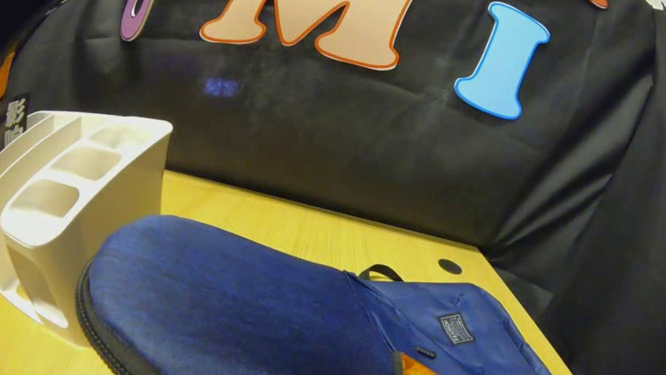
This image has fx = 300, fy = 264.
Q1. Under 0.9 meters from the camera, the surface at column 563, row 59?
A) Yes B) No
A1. A

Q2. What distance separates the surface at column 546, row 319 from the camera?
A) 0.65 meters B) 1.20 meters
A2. A

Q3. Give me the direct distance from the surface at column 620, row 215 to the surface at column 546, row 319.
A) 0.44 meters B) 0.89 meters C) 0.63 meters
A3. A

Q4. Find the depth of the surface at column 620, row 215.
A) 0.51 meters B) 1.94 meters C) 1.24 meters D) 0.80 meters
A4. A

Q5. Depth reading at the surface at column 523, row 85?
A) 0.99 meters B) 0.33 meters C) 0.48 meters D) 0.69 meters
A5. C

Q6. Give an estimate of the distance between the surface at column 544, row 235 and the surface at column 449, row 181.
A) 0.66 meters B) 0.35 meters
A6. B

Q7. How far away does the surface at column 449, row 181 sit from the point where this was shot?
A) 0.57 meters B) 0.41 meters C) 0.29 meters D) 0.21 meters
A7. A

